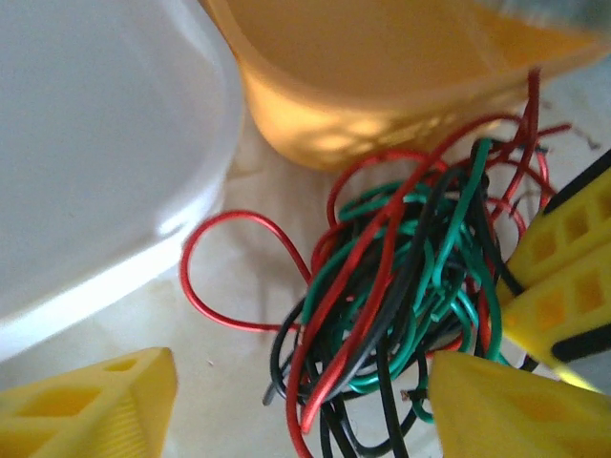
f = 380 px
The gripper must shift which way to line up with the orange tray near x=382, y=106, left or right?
right
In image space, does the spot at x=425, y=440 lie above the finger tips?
no
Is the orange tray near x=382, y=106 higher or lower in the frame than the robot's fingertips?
higher
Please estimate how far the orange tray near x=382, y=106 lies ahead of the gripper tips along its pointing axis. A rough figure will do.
0.05 meters
